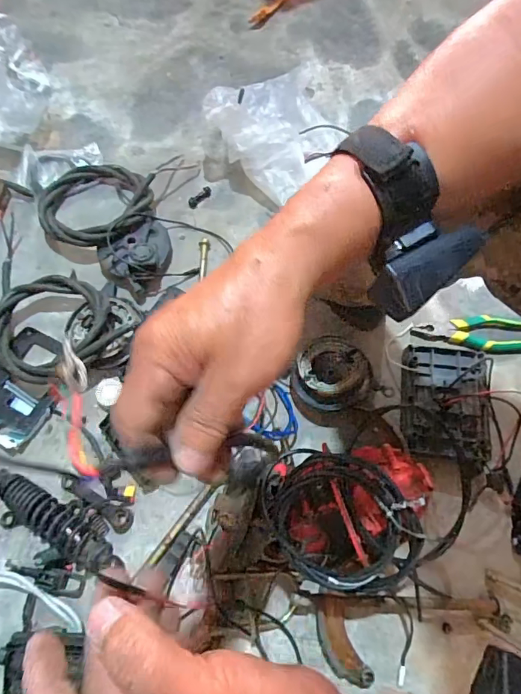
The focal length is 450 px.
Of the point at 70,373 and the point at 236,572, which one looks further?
the point at 70,373

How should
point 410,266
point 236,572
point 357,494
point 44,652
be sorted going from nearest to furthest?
point 44,652, point 410,266, point 357,494, point 236,572

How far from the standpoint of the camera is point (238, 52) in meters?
0.943

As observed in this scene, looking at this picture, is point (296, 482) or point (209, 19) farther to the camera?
point (209, 19)

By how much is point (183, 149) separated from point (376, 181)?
73.0 centimetres

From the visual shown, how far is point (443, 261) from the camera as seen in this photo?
25.5 cm

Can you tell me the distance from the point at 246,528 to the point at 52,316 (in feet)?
1.579

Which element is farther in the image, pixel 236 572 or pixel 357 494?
pixel 236 572

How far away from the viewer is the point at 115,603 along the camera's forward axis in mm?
201

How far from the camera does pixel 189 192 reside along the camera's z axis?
2.756ft

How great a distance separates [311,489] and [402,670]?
0.288 m

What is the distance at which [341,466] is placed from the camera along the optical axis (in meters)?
0.532

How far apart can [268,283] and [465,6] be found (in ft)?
3.798

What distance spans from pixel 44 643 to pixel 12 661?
18.71 inches

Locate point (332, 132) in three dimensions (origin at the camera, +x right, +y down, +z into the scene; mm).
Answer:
(135, -402, 846)

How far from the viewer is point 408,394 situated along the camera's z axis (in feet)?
2.281

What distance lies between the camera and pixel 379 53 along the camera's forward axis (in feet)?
3.089

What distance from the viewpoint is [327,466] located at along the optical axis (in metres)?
0.533

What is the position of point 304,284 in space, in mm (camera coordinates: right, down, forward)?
(23, -32, 231)

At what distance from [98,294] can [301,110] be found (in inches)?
20.42

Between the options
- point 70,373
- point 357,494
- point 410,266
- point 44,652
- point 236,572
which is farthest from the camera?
point 70,373

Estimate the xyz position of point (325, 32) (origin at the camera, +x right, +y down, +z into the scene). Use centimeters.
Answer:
(13.8, -66.4, 95.2)

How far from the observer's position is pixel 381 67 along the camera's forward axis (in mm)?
934
